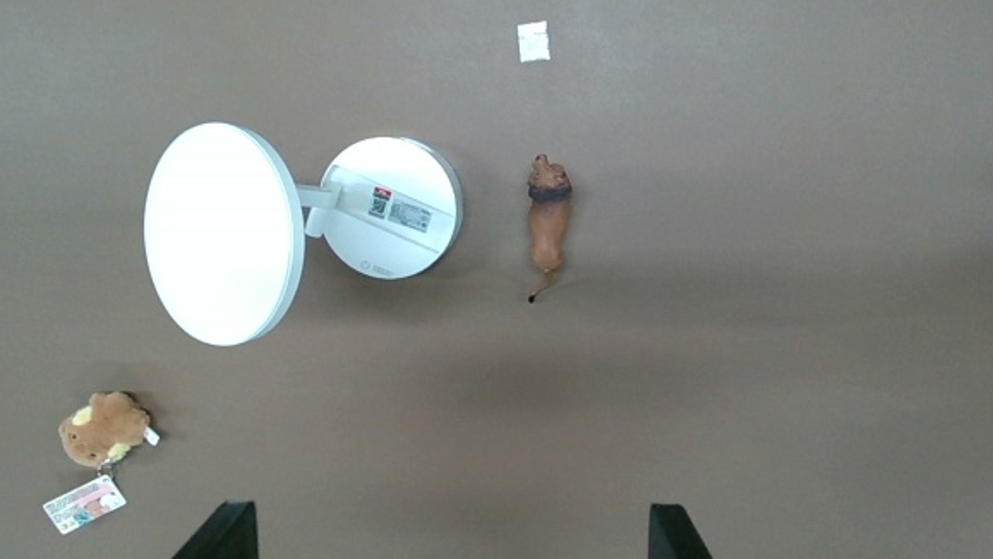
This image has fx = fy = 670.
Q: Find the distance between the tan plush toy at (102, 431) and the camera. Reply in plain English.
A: The depth of the tan plush toy at (102, 431) is 62.2 cm.
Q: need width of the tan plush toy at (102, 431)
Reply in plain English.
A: The tan plush toy at (102, 431) has a width of 7.9 cm.
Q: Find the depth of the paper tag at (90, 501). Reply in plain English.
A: The range from the camera to the paper tag at (90, 501) is 66.8 cm.
